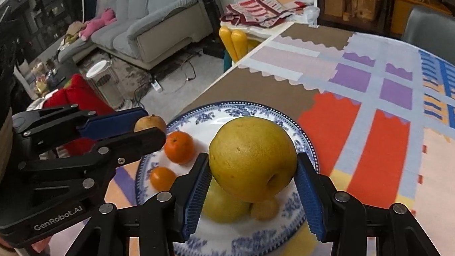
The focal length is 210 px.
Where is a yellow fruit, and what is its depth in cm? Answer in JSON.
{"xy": [252, 154], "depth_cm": 9.8}
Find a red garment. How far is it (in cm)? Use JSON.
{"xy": [79, 92], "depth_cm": 32.9}
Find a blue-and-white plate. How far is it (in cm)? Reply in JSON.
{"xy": [244, 240], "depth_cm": 16.1}
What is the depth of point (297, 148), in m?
0.232
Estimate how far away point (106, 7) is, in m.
2.896
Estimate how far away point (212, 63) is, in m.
1.861
